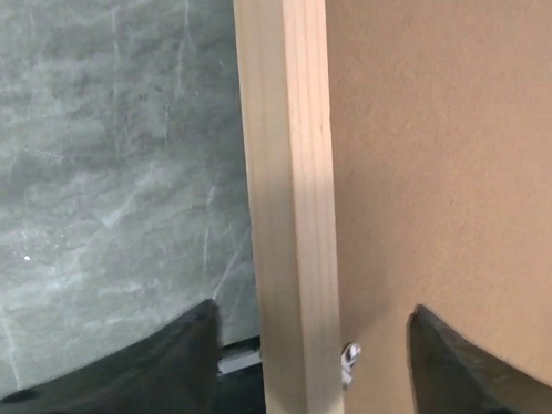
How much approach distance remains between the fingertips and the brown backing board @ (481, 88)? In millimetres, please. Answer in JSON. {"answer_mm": 93}
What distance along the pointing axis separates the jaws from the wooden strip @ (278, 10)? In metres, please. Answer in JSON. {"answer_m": 0.032}
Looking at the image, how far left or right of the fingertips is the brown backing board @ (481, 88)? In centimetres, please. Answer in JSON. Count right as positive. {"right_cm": 6.4}
